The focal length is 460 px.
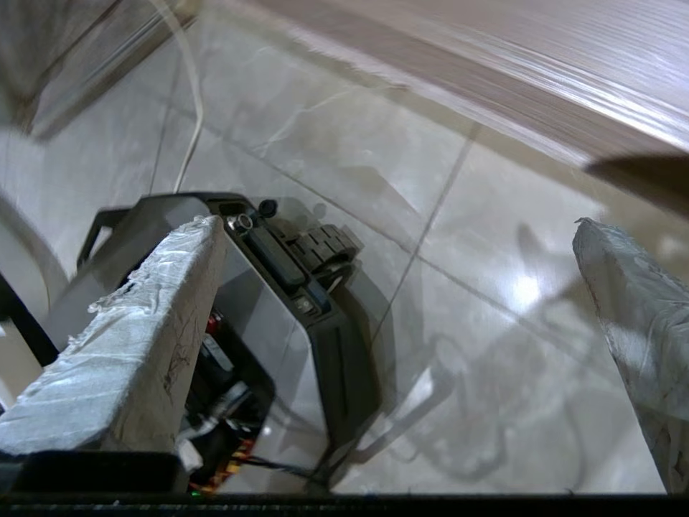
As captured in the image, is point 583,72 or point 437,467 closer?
point 583,72

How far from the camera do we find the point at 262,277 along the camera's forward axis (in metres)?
0.537

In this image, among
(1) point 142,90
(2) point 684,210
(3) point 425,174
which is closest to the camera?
(2) point 684,210

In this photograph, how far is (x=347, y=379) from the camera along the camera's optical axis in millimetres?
569

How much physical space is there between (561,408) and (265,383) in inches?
14.65

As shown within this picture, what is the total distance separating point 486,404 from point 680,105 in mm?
426

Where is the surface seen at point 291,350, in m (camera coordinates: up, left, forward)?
(-0.102, 0.059, 0.520)

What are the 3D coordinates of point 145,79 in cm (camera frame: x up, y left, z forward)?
(34.8, 38.7, 91.6)

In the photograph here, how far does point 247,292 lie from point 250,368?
3.61 inches

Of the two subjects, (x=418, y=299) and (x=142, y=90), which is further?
(x=142, y=90)

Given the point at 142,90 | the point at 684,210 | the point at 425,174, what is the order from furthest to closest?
the point at 142,90, the point at 425,174, the point at 684,210

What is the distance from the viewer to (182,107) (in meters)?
0.885

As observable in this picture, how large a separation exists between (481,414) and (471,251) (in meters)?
0.229

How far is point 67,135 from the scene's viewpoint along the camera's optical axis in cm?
108.0

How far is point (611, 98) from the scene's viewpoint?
500mm

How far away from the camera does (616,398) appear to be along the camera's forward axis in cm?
53.8

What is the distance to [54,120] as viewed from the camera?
1.098m

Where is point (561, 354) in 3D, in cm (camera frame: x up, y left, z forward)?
(-12.0, -27.1, 56.5)

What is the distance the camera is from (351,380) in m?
0.576

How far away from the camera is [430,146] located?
63.1 cm

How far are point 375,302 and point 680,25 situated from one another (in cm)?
49.7

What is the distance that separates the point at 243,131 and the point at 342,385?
491 millimetres

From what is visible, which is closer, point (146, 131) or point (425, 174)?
point (425, 174)
